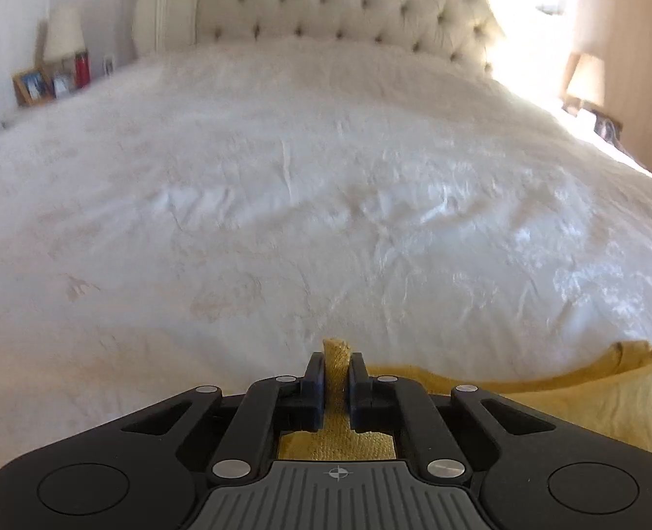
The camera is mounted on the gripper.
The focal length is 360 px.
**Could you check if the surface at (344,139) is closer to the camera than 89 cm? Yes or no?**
yes

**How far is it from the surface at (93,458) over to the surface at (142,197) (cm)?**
It comes to 35.5 cm.

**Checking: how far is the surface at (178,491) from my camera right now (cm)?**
Its depth is about 5.1 cm.

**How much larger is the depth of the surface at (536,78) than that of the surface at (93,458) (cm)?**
104.3 cm.

